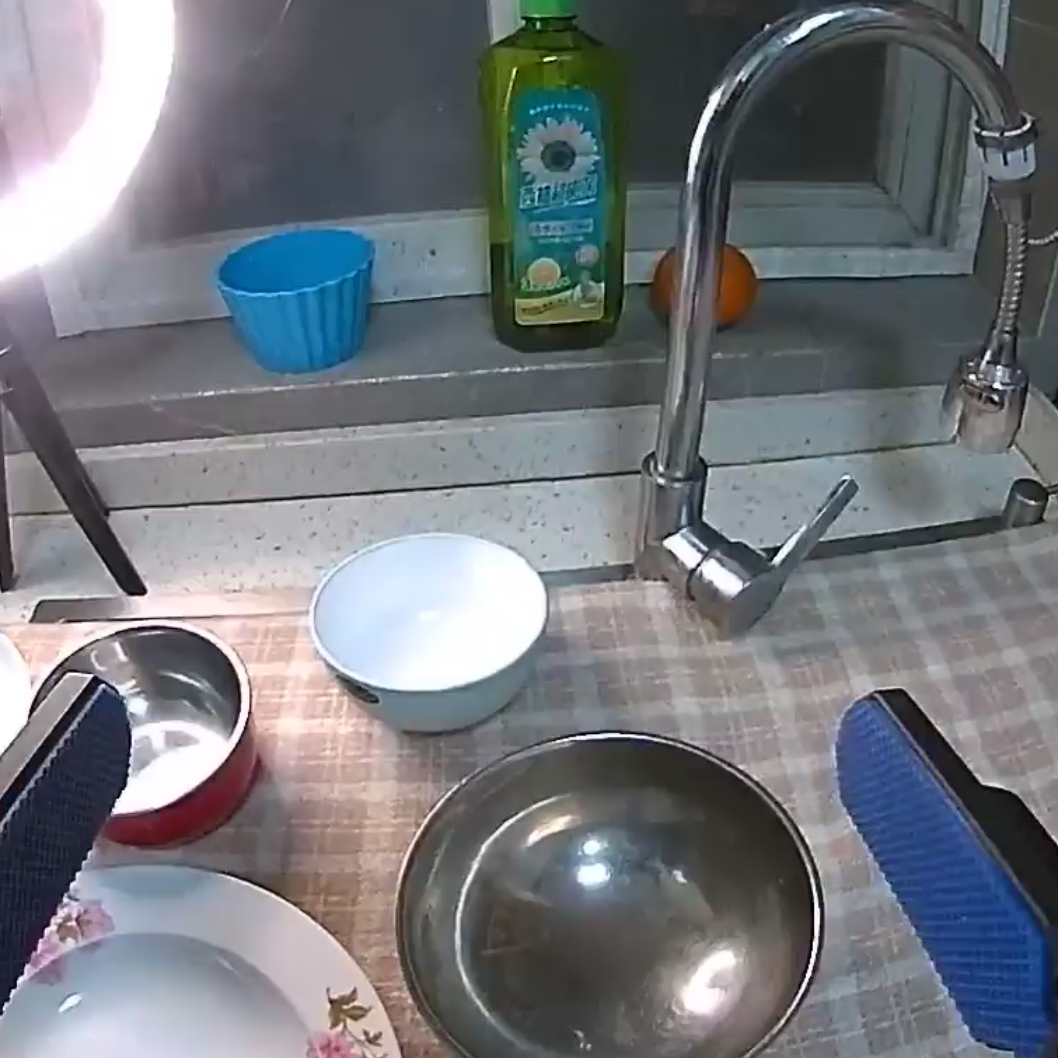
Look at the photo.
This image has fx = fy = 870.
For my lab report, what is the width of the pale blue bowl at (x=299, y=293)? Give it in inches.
3.8

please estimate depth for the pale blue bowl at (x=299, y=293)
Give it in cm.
53.7

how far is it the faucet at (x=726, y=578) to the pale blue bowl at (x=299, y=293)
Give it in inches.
12.3

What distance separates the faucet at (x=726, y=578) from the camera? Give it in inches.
16.6

